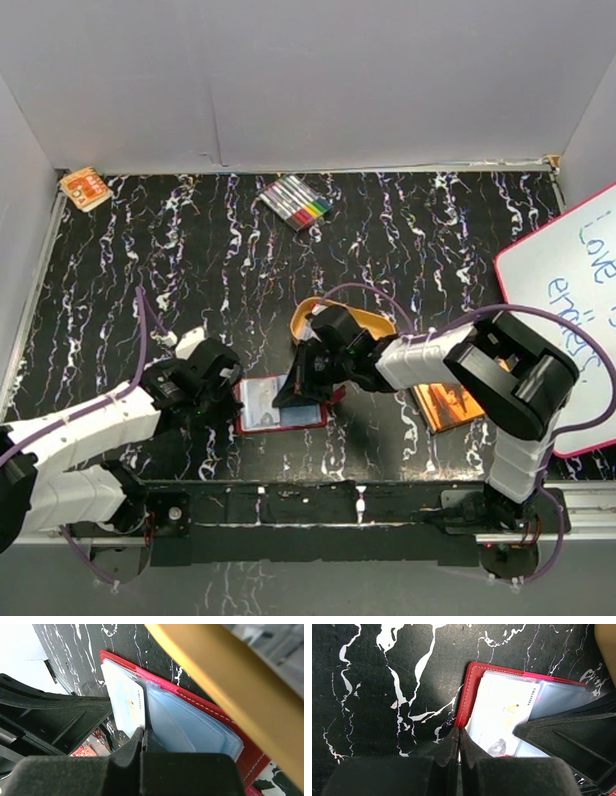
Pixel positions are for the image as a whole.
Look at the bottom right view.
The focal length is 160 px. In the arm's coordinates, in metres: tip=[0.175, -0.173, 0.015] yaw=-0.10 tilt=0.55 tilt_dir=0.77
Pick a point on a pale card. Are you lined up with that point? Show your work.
Pale card: at (502, 710)
Spot straight below the gripper: (457, 728)
Offset right in the picture ≈ 0.042 m
Offset up in the picture ≈ 0.017 m
Picture right, in the arm's axes = (cos(yaw), sin(yaw)) = (cos(-0.10), sin(-0.10)) = (0.995, -0.100)
Picture up, in the arm's axes = (-sin(yaw), cos(yaw)) = (0.100, 0.995)
Move = offset right · picture right + offset up · picture up = 0.042 · (0.995, -0.100) + 0.017 · (0.100, 0.995) = (0.043, 0.013) m
Target = tip + move = (0.175, -0.173) + (0.043, 0.013) = (0.218, -0.160) m
Distance to move = √(0.043² + 0.013²) = 0.045 m
Lined up (within 0.02 m)? 0.045 ≥ 0.02, so no
